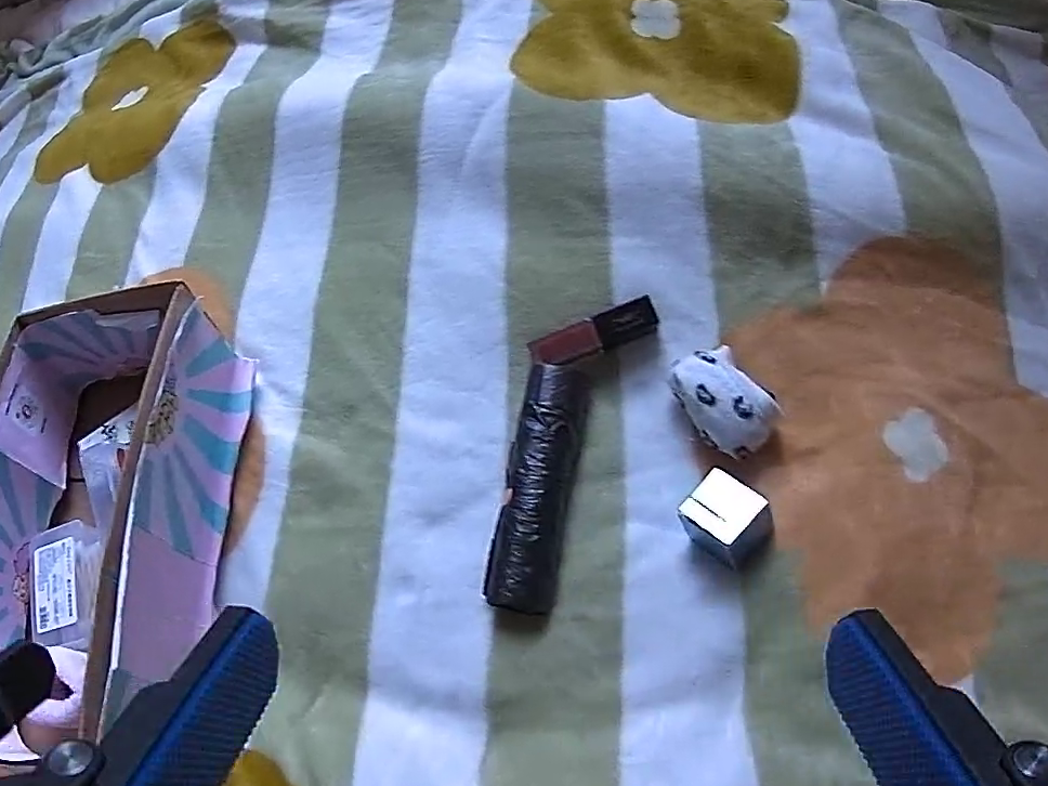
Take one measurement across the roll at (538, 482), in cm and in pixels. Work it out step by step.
Actual size ≈ 15.1 cm
Edges: (515, 611), (560, 364)
Apparent size = sqrt((560 - 515)^2 + (611 - 364)^2) = 251 px
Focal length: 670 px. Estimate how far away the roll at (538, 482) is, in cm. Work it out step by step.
Depth = focal length * actual size / apparent size = 670 * 15.1 / 251 = 40.3 cm
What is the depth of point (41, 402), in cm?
39.5
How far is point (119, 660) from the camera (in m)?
0.27
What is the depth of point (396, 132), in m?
0.47
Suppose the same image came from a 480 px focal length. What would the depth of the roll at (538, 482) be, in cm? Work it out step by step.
Depth = focal length * actual size / apparent size = 480 * 15.1 / 251 = 28.9 cm
